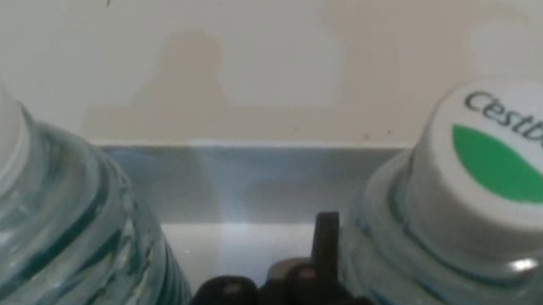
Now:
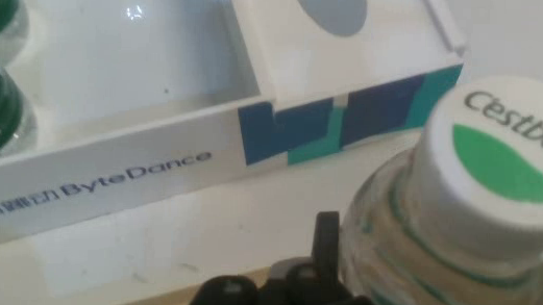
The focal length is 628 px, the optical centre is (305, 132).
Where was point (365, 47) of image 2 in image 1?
out of view
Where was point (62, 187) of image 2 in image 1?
out of view
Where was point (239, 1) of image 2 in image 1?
out of view
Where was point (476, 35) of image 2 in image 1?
out of view
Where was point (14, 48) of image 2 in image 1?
out of view
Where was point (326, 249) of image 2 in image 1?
on the gripper
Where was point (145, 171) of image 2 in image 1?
out of view
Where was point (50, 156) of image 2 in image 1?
out of view
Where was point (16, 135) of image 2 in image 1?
out of view
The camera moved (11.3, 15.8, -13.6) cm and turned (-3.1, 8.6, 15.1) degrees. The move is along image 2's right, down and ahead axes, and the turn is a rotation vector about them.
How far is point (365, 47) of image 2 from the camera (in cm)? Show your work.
Same point in image 1: out of view, so can't triangulate
Depth by eye ~ 32.6 cm
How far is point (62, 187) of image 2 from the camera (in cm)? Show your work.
Same point in image 1: out of view, so can't triangulate
Depth by eye ~ 31.1 cm
